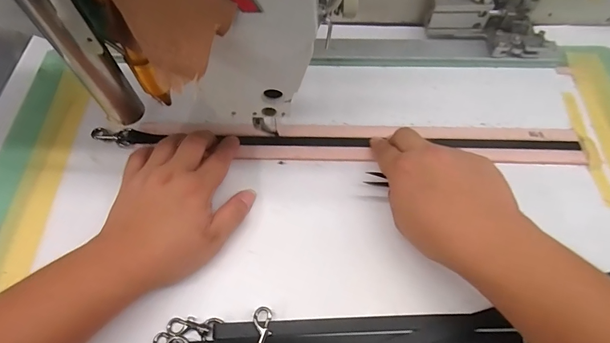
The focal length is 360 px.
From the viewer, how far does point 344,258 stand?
1.114 feet

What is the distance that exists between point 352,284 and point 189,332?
145 millimetres

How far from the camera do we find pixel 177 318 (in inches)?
12.13

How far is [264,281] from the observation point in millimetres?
323

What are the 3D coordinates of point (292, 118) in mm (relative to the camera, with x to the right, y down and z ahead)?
(-14, -59, 398)

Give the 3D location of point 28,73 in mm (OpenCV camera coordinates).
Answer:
(-334, -119, 436)

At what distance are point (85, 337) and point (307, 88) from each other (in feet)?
1.022

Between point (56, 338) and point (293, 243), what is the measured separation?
192 mm

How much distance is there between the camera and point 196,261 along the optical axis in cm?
31.3

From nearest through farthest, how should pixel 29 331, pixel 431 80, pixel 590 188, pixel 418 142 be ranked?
pixel 29 331, pixel 418 142, pixel 590 188, pixel 431 80

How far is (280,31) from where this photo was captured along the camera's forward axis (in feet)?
0.721

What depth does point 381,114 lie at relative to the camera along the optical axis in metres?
0.410

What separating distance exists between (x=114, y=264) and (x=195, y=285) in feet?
0.238

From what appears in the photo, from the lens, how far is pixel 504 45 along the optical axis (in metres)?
0.421

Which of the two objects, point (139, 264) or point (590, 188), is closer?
point (139, 264)

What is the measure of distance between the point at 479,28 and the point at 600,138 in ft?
0.593

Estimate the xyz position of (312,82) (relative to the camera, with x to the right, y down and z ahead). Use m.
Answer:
(0.009, -0.103, 0.420)

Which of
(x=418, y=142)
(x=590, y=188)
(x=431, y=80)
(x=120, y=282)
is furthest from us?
(x=431, y=80)

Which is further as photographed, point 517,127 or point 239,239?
point 517,127

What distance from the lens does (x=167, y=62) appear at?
20.3cm

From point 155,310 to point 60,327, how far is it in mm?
72

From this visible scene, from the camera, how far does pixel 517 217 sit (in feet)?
0.836

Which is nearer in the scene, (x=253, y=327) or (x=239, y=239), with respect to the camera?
(x=253, y=327)
